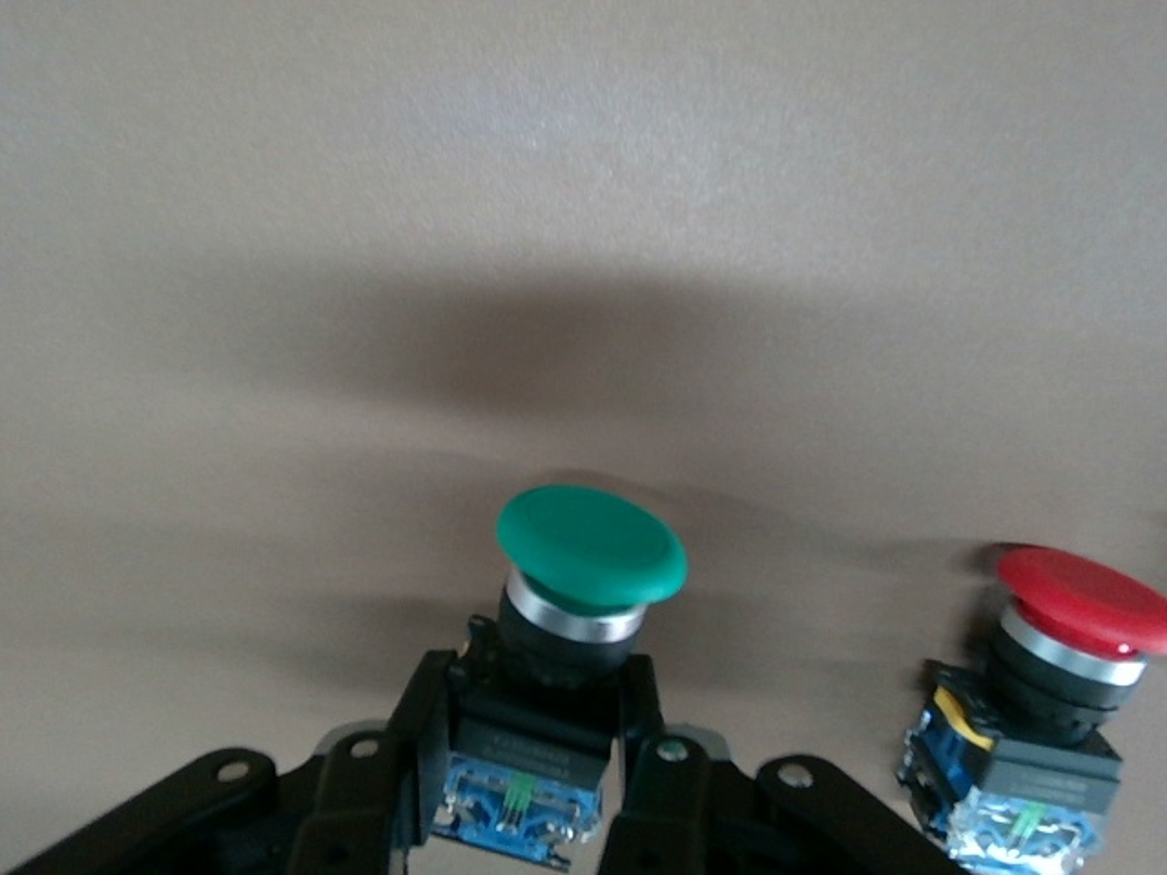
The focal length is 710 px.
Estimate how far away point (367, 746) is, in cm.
11.7
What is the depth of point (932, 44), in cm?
15.2
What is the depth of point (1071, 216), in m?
0.160
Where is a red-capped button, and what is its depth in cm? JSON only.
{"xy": [1076, 600], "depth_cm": 16.1}
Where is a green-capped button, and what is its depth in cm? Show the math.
Location: (593, 547)
Edge pixels: (502, 547), (682, 547)
Span in pixels = 682 - 502 = 180 px
Actual span ≈ 3.7 cm
Distance from the camera = focal length · actual span / span in pixels = 710 · 3.7 / 180 = 14.6 cm
